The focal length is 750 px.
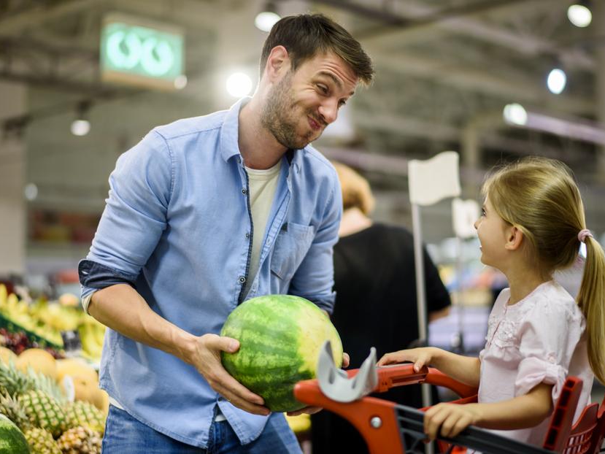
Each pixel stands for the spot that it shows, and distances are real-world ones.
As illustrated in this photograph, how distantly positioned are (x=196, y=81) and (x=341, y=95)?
14118 millimetres

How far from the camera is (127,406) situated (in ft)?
5.96

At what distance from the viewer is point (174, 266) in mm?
1813

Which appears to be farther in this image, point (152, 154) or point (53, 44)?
point (53, 44)

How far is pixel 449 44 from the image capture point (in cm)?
1598

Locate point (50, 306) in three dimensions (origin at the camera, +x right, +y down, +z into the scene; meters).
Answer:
(-1.81, 0.58, 5.35)

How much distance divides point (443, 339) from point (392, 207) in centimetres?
1658

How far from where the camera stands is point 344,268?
3.81 metres

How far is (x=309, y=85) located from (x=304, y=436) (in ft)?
8.05

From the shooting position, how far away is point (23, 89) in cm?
1575

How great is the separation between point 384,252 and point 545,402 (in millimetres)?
2402

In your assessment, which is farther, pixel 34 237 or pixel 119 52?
pixel 34 237

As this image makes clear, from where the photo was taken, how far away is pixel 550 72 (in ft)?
25.7

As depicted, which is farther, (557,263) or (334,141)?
(334,141)

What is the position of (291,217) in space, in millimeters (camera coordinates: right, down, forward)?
(-29, -26, 1963)

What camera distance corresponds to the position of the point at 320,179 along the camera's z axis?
6.78ft

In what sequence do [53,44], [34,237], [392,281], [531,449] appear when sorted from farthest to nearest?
[34,237] > [53,44] > [392,281] > [531,449]

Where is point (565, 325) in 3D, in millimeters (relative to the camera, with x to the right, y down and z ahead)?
(557, 209, 1586)

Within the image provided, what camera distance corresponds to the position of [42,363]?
2.92 m

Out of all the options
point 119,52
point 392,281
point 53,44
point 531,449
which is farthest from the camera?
point 53,44

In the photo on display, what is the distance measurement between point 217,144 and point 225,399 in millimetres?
638

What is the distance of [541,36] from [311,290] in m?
13.2

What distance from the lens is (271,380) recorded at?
5.03ft
